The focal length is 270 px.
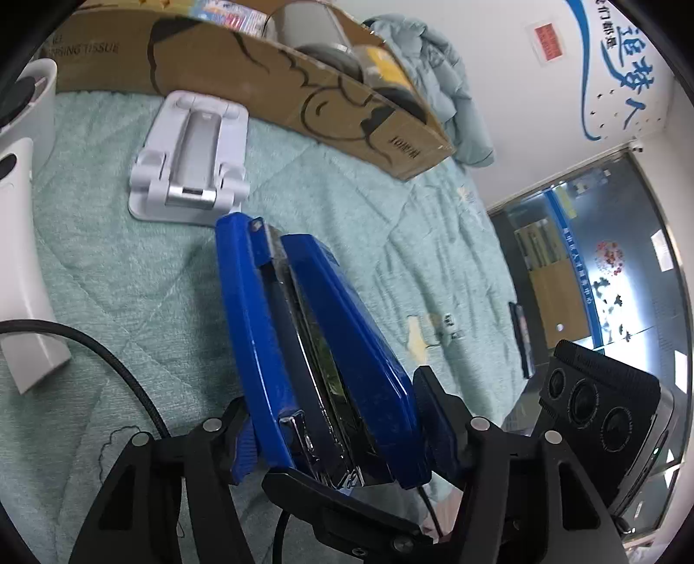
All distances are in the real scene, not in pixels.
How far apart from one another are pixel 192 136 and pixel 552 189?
291.0 cm

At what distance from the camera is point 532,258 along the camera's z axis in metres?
2.101

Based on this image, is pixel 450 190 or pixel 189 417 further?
pixel 450 190

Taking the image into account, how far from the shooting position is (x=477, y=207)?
22.72 inches

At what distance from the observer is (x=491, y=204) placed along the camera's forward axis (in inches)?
88.35

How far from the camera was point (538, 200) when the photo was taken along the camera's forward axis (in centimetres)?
200.1

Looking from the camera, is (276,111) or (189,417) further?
(276,111)

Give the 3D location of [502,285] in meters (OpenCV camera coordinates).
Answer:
(0.338, -0.034, 0.512)

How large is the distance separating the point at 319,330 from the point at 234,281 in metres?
0.040

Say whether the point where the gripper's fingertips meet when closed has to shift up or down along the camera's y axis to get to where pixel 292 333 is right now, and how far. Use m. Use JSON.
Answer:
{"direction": "up", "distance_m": 0.022}

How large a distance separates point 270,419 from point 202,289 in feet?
0.249

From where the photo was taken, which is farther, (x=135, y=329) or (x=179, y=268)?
(x=179, y=268)

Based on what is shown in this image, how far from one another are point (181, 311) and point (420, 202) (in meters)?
0.309

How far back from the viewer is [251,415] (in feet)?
0.279

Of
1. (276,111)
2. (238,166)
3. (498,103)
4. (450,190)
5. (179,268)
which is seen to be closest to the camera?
(179,268)

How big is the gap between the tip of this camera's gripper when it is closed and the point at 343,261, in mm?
92

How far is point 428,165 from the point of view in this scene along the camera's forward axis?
0.288m

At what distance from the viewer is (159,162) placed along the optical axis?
106mm

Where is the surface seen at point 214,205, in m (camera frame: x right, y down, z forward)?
(-0.068, -0.049, 0.119)

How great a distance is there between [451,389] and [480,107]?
5.067 ft

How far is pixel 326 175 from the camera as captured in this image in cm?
21.6

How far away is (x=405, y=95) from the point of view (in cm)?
19.5

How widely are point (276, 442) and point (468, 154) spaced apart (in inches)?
29.28

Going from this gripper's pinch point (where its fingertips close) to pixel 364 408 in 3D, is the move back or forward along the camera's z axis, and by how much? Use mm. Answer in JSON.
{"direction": "back", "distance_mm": 37}

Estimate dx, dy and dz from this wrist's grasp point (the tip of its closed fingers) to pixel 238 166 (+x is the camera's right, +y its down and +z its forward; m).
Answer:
(-0.067, -0.118, 0.010)

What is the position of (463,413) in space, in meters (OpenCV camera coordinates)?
(0.041, 0.040, 0.083)

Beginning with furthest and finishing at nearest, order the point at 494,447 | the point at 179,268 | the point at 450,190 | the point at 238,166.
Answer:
the point at 450,190 > the point at 238,166 > the point at 179,268 > the point at 494,447
